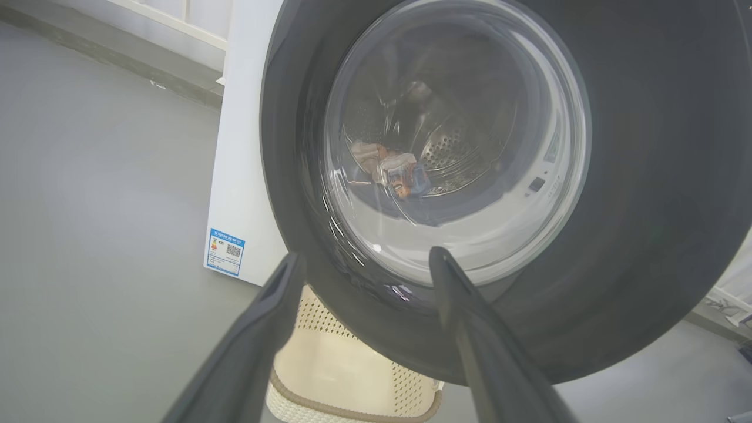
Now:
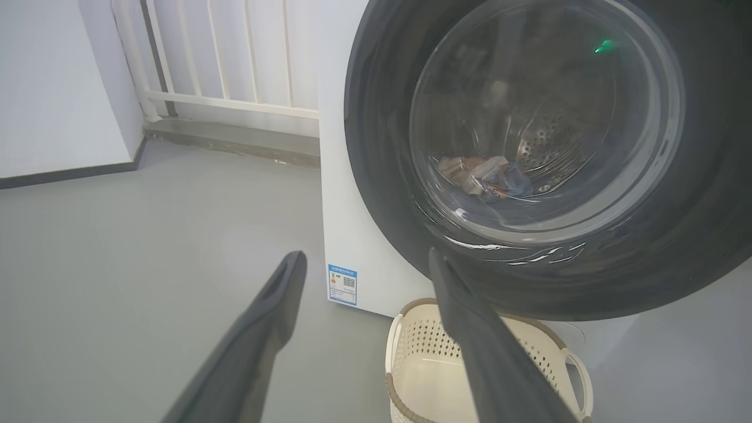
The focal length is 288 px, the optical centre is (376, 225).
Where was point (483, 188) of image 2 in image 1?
[388, 180]
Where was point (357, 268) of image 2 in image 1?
[246, 238]
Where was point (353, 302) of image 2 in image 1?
[235, 272]
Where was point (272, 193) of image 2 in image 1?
[143, 125]
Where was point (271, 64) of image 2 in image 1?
out of view
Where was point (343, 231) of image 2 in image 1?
[235, 194]
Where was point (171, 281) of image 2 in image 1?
out of view
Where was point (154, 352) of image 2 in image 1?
out of view
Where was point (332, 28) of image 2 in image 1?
out of view
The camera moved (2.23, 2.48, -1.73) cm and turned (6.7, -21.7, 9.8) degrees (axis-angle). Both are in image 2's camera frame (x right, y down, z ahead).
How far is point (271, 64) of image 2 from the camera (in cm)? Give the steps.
In image 1: out of view, so can't triangulate
Estimated depth ≈ 122.2 cm
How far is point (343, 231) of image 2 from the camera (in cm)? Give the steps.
In image 1: (235, 194)
Lens distortion: small
Corrected for the turn = (235, 194) rotated by (-6.7, 21.7, -9.8) degrees = (354, 243)
Parallax in y = 243 - 231 = 12 px
Pixels from centre = 243 - 225 = 18 px
Depth = (focal length × move down - pixels from centre × move ahead) / parallax = (288 × 2.48 - 18 × (-1.73)) / 12 = (714.24 - (-31.14)) / 12 = 745.38 / 12 = 62.1 cm
